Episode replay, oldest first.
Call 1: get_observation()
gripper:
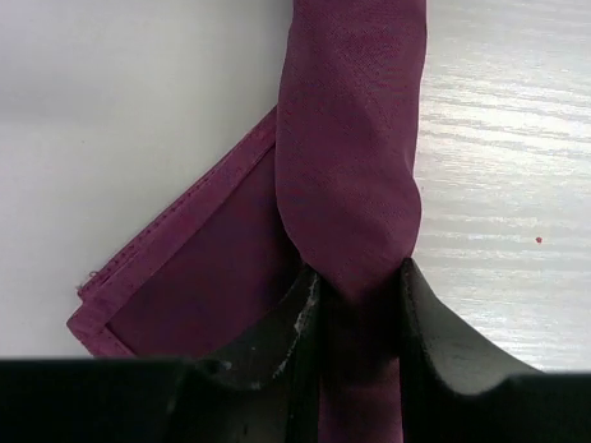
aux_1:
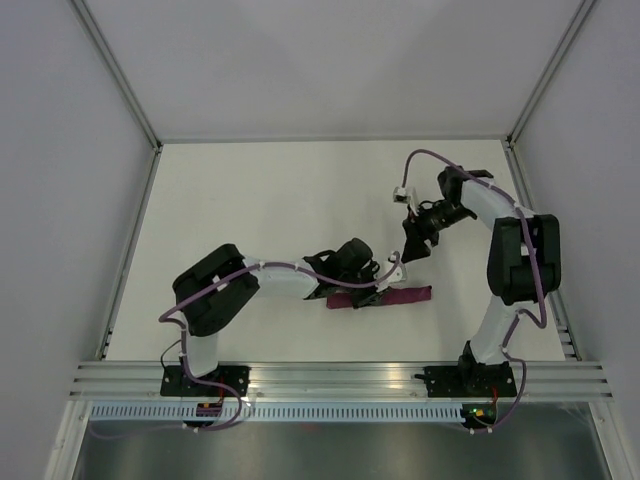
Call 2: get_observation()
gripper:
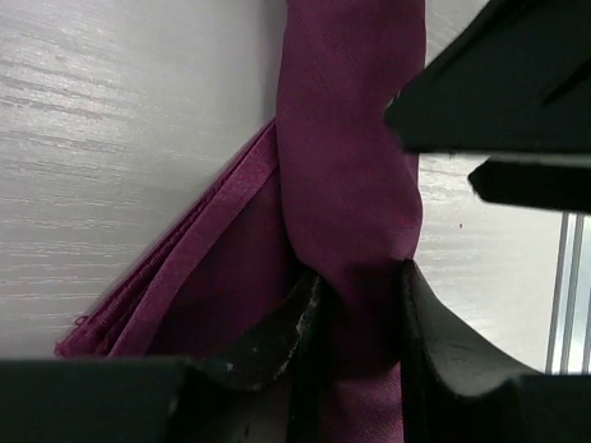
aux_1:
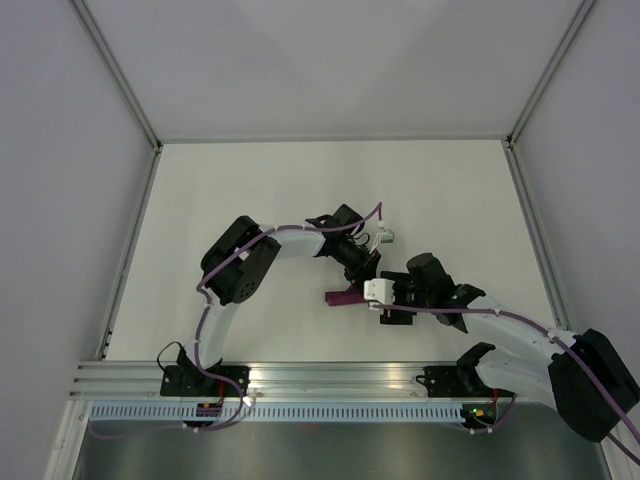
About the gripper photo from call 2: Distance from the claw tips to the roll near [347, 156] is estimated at 38 millimetres.
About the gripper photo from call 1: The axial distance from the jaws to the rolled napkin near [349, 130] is 17 millimetres.
